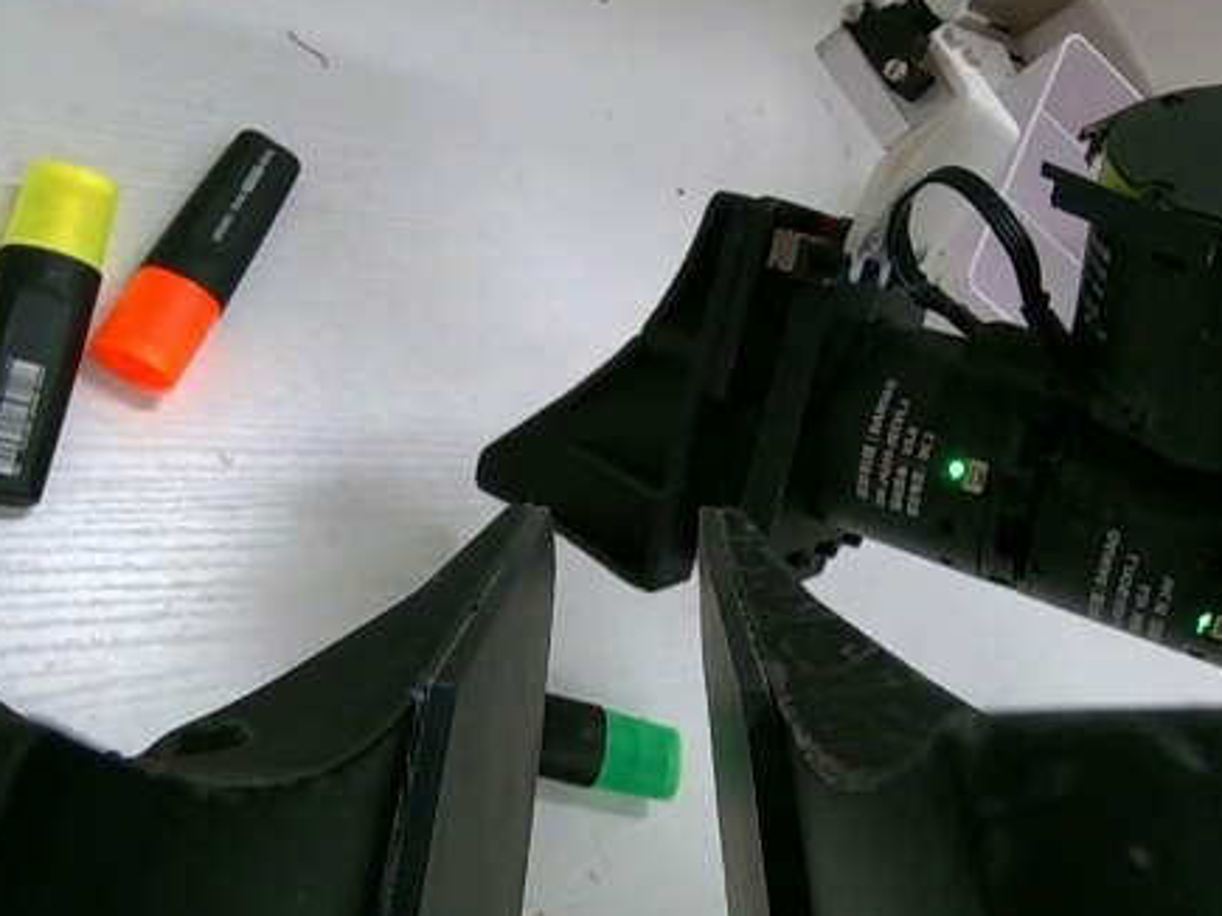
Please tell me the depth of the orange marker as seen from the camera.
331 mm
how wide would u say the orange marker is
27 mm
